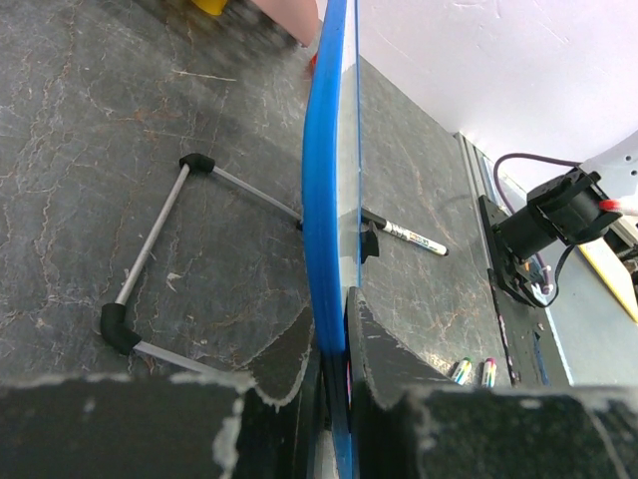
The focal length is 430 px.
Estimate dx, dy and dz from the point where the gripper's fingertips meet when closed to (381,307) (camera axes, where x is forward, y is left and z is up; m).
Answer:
(0.207, -0.046, -0.038)

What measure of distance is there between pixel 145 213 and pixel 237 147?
119 millimetres

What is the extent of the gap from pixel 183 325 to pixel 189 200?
93 mm

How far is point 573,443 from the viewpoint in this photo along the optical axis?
0.03 meters

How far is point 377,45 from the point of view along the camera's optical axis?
0.73 meters

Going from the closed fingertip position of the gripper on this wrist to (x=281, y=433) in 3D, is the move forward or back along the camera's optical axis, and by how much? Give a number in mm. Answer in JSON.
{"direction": "back", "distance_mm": 105}

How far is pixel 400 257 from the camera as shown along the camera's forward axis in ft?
1.38

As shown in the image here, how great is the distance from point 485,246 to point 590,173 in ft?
0.51

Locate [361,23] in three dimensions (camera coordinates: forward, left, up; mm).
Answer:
(718, -71, 361)

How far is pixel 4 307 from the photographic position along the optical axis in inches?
7.57

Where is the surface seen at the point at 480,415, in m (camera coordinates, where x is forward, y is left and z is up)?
(0.032, -0.012, -0.014)

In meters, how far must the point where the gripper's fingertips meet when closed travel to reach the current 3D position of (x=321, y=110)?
0.08

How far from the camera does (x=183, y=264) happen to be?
261mm

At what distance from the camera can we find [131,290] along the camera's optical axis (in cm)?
23.2

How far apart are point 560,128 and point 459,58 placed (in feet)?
0.81

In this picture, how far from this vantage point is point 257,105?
42.0 centimetres

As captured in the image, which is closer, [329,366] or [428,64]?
[329,366]

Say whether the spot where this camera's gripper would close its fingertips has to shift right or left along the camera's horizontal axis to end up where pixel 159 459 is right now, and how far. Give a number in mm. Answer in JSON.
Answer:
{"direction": "left", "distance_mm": 18}

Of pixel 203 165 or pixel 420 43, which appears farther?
pixel 420 43

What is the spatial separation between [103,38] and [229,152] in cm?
12.5

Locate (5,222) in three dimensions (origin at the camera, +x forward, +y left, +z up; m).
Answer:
(0.213, 0.150, 0.008)

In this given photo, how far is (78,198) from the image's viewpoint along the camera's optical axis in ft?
0.80

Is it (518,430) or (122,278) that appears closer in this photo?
(518,430)

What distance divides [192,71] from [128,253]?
0.21m

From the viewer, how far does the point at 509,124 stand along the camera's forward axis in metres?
0.80

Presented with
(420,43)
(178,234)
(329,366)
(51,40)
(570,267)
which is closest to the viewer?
(329,366)

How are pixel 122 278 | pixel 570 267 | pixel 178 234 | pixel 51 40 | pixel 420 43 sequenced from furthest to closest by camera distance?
1. pixel 570 267
2. pixel 420 43
3. pixel 51 40
4. pixel 178 234
5. pixel 122 278
